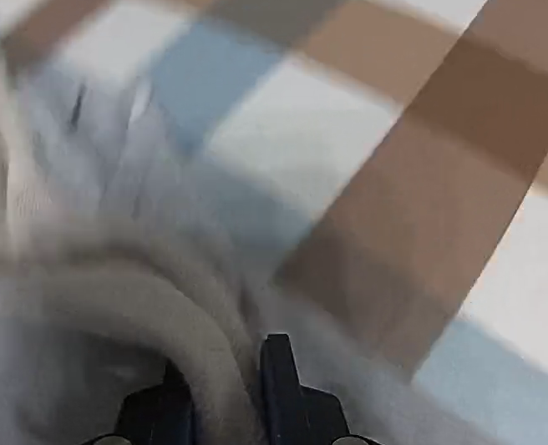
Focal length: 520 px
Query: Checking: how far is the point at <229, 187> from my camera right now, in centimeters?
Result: 20.1 cm.
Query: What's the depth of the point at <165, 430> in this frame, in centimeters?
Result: 8.3 cm.
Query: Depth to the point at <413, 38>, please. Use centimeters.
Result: 22.6 cm.
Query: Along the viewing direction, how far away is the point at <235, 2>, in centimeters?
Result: 25.5 cm.
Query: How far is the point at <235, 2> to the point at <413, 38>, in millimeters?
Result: 96 mm.
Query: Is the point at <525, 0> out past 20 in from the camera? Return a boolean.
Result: False
